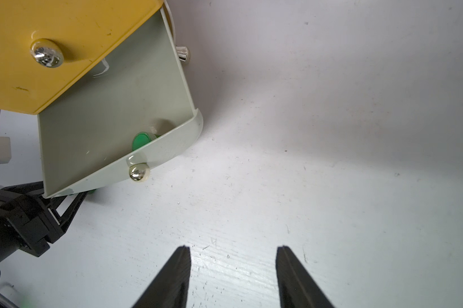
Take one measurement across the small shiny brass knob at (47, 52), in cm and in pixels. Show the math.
Real size ≈ 2.2 cm
Opposite edges: (38, 62), (56, 44)
Size in pixels = sqrt((56 - 38)^2 + (62 - 44)^2) = 25 px
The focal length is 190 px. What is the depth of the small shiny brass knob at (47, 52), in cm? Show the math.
Depth = focal length * real size / size in pixels = 190 * 2.2 / 25 = 16.7 cm
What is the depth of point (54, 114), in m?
0.25
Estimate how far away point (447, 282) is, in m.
0.17
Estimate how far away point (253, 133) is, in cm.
24.3
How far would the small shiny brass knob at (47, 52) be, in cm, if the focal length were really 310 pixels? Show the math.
Depth = focal length * real size / size in pixels = 310 * 2.2 / 25 = 27.3 cm
